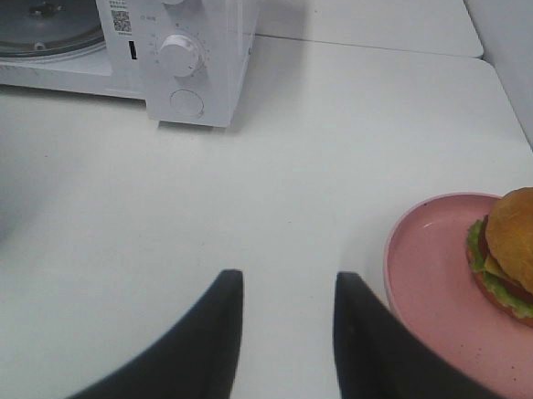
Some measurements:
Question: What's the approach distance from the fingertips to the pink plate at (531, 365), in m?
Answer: roughly 0.157 m

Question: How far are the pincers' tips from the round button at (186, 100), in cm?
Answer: roughly 35.6 cm

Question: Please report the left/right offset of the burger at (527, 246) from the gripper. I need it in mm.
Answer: 158 mm to the right

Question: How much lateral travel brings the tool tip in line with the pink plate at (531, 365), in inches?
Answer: 6.8 in to the right

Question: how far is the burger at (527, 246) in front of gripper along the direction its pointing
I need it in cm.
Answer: roughly 16.6 cm

